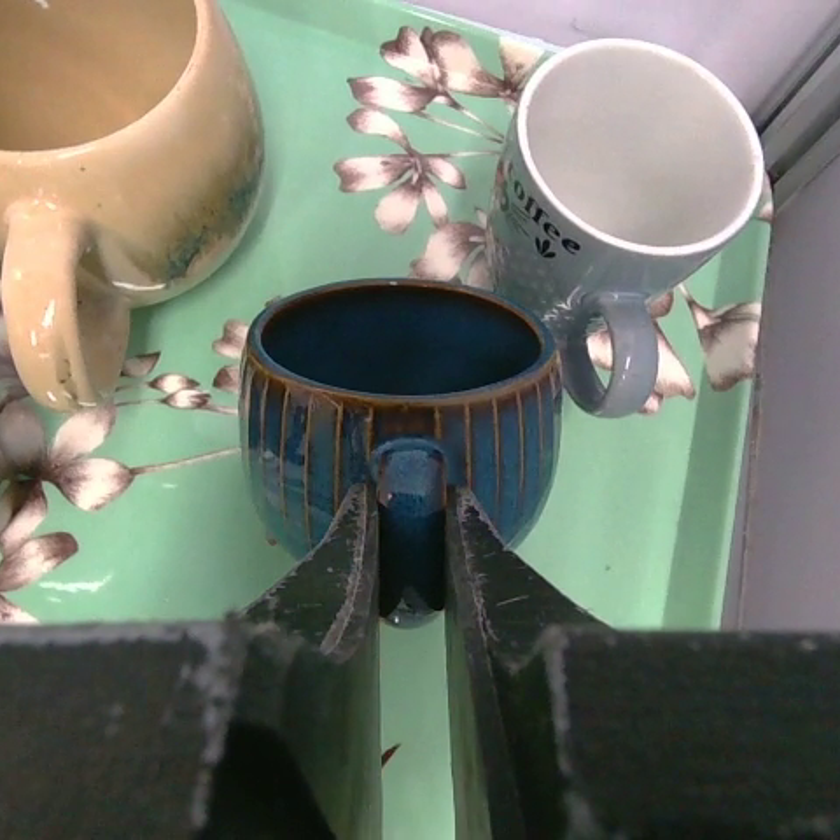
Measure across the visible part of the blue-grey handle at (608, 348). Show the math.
Actual size ≈ 3.4 cm
Edges: (602, 295), (617, 417)
Apparent size = √((617 - 602)² + (417 - 295)²) = 123 px
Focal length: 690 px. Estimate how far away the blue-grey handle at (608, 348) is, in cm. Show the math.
Depth = focal length × actual size / apparent size = 690 × 3.4 / 123 = 19.1 cm
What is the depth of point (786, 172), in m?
0.323
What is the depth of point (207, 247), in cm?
20.1
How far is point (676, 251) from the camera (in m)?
0.171
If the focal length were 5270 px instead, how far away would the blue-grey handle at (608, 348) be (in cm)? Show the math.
Depth = focal length × actual size / apparent size = 5270 × 3.4 / 123 = 145.7 cm
